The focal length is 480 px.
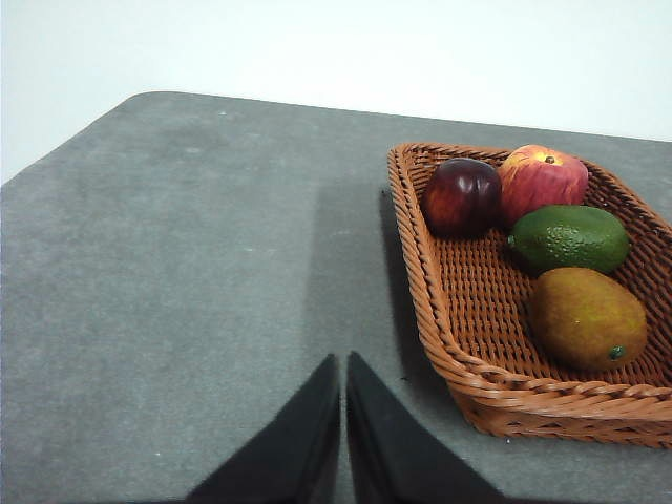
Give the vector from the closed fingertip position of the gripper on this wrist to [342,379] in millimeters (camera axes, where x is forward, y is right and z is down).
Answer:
(144, -2, 42)

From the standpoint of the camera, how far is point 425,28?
2.109 ft

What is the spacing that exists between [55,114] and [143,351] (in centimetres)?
57.8

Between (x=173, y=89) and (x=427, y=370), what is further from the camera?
(x=173, y=89)

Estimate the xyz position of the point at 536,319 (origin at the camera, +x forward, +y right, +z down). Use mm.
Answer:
(287, 115, 40)

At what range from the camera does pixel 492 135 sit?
0.673m

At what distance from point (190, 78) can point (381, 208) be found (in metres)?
0.392

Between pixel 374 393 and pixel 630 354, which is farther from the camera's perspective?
pixel 630 354

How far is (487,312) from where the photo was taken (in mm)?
316

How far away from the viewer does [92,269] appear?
330mm

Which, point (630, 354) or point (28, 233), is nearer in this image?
point (630, 354)

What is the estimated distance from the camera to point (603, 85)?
2.261ft

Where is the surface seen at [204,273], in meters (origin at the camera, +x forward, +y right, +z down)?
(0.338, -0.099, 0.015)

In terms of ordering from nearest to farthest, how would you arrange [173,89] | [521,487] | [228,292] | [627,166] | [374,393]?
[374,393] → [521,487] → [228,292] → [627,166] → [173,89]

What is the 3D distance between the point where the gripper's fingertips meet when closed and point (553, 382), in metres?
0.119

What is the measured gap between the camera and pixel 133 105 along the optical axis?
24.84 inches

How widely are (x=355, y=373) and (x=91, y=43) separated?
0.705m

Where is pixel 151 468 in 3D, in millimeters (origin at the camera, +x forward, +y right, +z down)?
(214, -86, 97)

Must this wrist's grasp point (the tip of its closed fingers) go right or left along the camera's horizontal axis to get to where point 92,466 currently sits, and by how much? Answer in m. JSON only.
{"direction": "left", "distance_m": 0.112}

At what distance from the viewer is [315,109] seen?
0.690 metres

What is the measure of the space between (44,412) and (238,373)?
0.307ft

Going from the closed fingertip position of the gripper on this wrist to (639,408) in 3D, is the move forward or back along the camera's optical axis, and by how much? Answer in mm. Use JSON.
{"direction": "forward", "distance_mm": 74}

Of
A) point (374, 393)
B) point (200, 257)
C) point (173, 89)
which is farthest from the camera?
point (173, 89)

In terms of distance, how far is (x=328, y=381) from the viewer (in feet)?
0.342

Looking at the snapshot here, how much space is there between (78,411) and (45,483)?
38 millimetres

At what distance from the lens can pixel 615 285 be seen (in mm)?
274

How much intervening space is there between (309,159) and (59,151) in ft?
0.834
